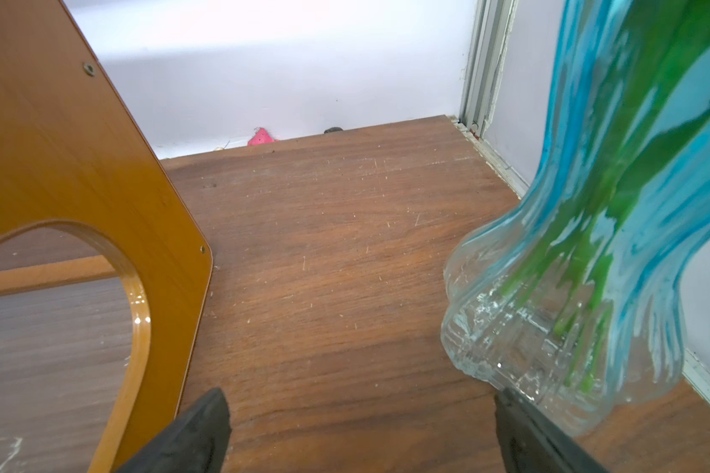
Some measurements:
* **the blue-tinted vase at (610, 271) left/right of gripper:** Right.
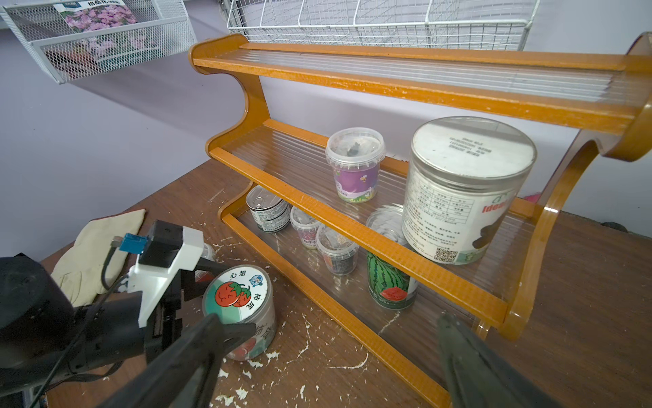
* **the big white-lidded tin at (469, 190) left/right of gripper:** Right.
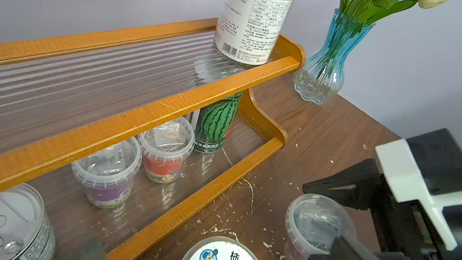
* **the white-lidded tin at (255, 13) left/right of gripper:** Right.
